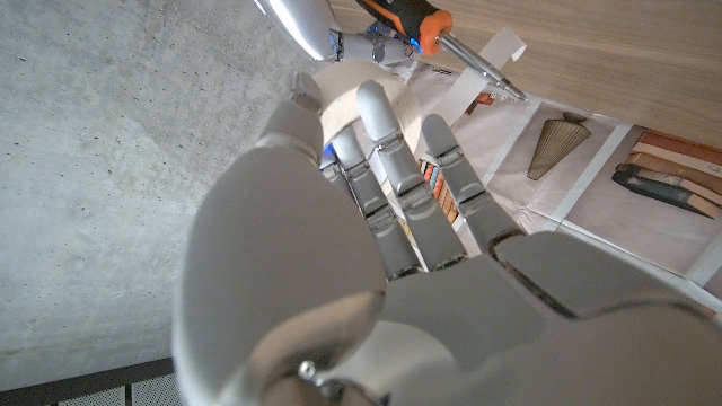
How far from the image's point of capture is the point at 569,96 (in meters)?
0.47

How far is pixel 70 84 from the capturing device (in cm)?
59.5

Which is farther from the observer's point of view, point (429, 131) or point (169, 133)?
point (169, 133)

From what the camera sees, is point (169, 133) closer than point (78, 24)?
No

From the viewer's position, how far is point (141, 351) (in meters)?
1.10

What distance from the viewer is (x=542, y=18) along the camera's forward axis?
0.36 metres

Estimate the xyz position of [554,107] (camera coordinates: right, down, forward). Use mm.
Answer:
(405, -191, 512)

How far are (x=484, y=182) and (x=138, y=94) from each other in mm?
912

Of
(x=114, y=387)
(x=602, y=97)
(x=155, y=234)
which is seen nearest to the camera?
(x=602, y=97)

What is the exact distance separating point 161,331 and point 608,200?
154.5 cm

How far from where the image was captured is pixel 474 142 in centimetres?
60.5

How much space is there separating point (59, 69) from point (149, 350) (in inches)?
41.75

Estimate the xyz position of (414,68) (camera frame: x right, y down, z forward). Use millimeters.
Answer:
(180, -399, 771)

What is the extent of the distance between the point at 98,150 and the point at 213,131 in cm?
28.8

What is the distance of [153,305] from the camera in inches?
40.49

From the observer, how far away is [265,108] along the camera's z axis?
0.90 meters

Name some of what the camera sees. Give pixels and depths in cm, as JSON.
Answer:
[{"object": "screwdriver", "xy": [446, 41], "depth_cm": 21.5}]

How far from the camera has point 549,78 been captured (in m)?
0.46
